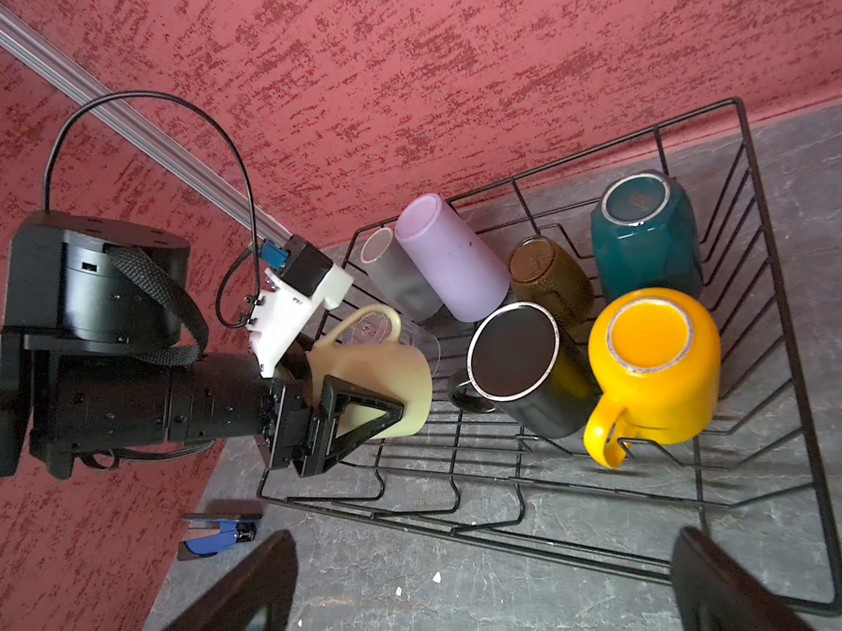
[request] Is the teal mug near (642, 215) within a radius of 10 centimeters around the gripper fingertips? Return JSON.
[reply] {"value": false}
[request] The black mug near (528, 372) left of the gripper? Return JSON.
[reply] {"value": false}
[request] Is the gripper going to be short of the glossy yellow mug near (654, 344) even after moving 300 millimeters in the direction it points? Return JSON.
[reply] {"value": false}
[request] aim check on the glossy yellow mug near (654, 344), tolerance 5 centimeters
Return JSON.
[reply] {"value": false}
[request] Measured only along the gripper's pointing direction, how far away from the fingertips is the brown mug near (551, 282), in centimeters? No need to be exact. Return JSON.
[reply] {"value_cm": 27}
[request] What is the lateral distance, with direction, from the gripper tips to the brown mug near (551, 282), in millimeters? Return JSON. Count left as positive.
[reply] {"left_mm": -70}
